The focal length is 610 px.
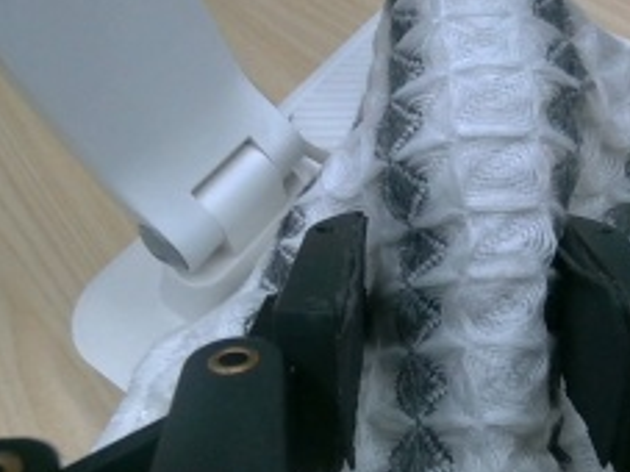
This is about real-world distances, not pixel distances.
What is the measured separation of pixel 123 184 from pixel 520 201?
76mm

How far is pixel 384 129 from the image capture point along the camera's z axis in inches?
3.57

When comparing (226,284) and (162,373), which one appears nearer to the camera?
(162,373)

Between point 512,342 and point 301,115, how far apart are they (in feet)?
0.375

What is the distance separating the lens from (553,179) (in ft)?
0.273

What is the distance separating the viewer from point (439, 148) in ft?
0.276

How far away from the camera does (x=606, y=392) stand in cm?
6.9

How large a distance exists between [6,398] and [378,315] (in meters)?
0.114

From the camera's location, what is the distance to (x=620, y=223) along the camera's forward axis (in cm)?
11.6

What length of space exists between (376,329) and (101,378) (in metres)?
0.097

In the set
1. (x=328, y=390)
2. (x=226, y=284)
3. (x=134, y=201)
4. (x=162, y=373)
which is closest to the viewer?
(x=328, y=390)

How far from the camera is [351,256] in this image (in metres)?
0.083

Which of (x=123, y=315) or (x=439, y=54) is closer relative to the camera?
(x=439, y=54)

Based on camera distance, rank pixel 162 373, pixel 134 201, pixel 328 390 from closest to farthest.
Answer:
pixel 328 390, pixel 162 373, pixel 134 201

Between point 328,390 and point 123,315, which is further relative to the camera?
point 123,315

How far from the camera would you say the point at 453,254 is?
8.2 cm

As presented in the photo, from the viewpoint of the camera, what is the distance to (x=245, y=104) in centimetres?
13.3

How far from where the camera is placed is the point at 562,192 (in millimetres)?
84

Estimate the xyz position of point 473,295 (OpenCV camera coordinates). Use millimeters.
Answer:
(22, 8, 80)

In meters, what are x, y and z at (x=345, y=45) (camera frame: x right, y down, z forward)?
(0.011, -0.064, 0.202)

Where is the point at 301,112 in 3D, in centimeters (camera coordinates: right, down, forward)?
(-0.3, -3.6, 17.7)
